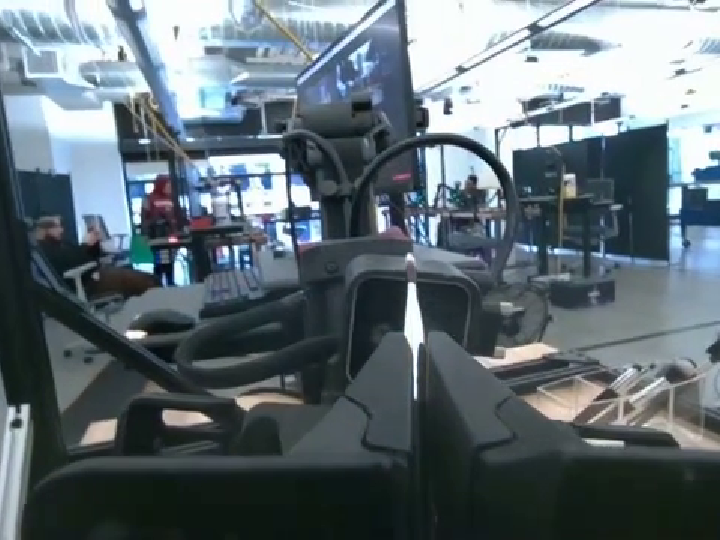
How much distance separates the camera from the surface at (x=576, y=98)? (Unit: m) 4.694 m
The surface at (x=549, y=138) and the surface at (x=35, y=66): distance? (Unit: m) 4.763 m
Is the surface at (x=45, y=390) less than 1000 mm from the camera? yes
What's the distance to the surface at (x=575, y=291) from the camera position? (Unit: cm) 405.2 cm
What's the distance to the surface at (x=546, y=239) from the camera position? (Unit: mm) 4539 mm
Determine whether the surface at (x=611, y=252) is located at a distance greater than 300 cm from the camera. yes
